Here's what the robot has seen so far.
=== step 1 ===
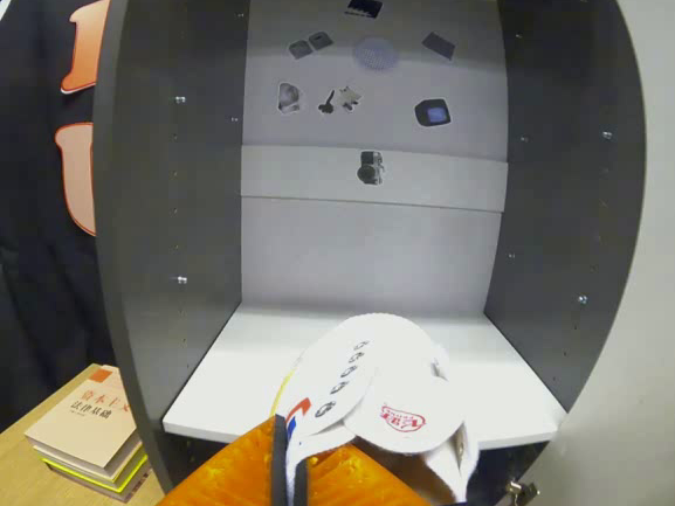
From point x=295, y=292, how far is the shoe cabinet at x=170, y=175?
0.289 metres
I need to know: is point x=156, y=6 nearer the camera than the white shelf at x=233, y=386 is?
Yes
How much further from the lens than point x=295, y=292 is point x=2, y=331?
0.172 metres
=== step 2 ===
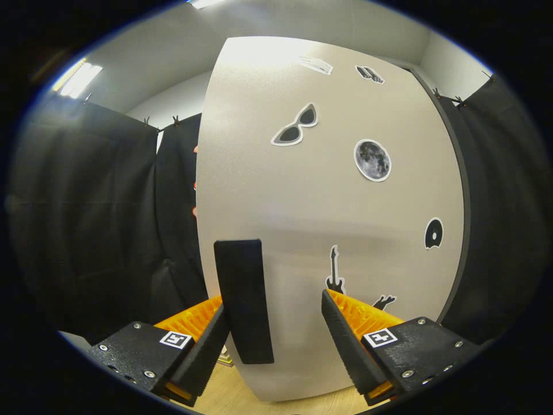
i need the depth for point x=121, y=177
0.753 metres
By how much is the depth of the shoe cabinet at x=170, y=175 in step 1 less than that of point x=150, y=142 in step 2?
0.703 metres
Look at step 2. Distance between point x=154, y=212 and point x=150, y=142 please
0.530 metres
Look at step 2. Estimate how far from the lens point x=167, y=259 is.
0.932 metres
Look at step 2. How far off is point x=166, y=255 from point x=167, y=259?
0.025 metres
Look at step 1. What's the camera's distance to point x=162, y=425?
0.240 metres
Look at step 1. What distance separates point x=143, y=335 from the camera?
0.222 metres
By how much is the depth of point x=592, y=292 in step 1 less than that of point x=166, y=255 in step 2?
0.660 metres
